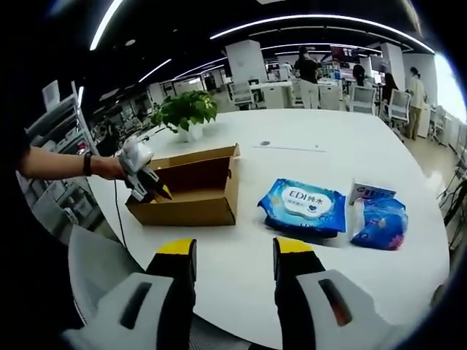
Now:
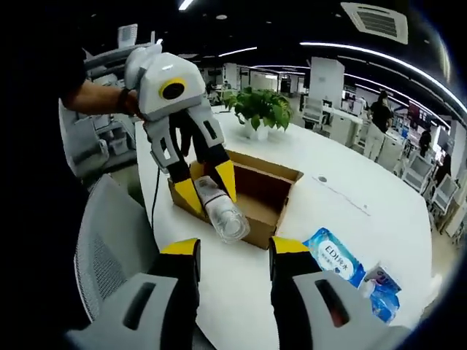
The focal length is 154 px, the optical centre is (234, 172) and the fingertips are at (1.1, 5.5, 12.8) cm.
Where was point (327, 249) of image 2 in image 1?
[292, 194]
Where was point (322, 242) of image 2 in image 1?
[283, 191]
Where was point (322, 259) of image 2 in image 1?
[291, 205]
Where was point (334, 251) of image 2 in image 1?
[300, 193]
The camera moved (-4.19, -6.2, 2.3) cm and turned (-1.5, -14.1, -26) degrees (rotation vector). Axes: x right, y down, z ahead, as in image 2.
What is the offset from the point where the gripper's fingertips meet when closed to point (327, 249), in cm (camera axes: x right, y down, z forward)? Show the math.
Same point in image 1: (292, 194)
Lens distortion: too large to triangulate
Depth ≈ 25.4 cm
Right of the camera ≈ 20.0 cm
Down from the camera ≈ 16.6 cm
From the fingertips = (right, down, depth) − fingertips = (20.0, 16.6, 25.4) − (1.1, 5.5, 12.8) = (18.9, 11.1, 12.6) cm
Between the fingers? no
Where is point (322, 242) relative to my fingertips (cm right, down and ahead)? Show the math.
Same point in image 1: (283, 191)
Lens distortion: too large to triangulate
Depth ≈ 27.3 cm
Right of the camera ≈ 19.3 cm
Down from the camera ≈ 15.4 cm
From the fingertips = (right, down, depth) − fingertips = (19.3, 15.4, 27.3) − (1.1, 5.5, 12.8) = (18.2, 9.9, 14.5) cm
Between the fingers? no
